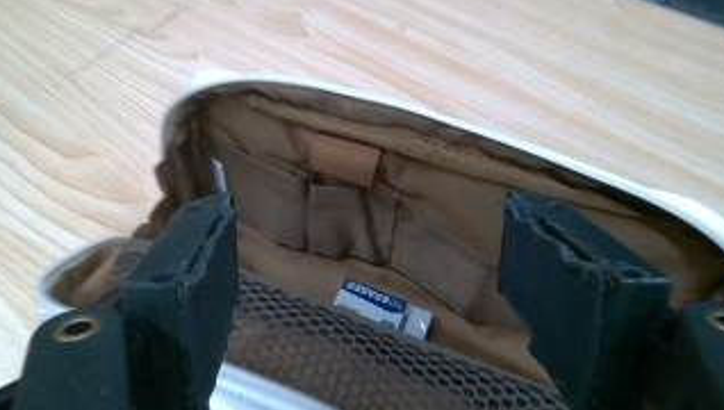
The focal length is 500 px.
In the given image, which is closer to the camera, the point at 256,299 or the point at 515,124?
the point at 256,299

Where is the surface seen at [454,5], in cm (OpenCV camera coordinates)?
(6.7, -14.6, 36.4)

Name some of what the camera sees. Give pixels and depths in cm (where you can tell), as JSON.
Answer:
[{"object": "brown mesh pocket", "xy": [358, 356]}, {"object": "blue-and-white label", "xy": [381, 304], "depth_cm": 22.5}, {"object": "open case", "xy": [483, 144], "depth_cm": 15.7}]

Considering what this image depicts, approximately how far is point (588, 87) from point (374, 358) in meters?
0.246

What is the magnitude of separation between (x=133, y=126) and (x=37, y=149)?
5.7cm

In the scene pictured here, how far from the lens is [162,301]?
2.56 inches

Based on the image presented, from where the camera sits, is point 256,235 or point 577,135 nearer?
point 256,235

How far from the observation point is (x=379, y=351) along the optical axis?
0.535ft

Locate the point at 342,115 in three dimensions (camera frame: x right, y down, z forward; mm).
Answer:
(-7, -31, 167)

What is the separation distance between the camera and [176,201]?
21.2 centimetres

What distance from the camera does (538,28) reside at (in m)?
0.353

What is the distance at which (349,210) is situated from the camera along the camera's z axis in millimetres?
205

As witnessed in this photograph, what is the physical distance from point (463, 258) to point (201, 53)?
23.6cm

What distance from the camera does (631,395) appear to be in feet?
0.248

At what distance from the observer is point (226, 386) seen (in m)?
0.133

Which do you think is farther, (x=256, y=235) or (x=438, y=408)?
(x=256, y=235)

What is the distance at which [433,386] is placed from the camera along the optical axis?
158 millimetres

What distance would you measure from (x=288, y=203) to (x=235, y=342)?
7.3 centimetres
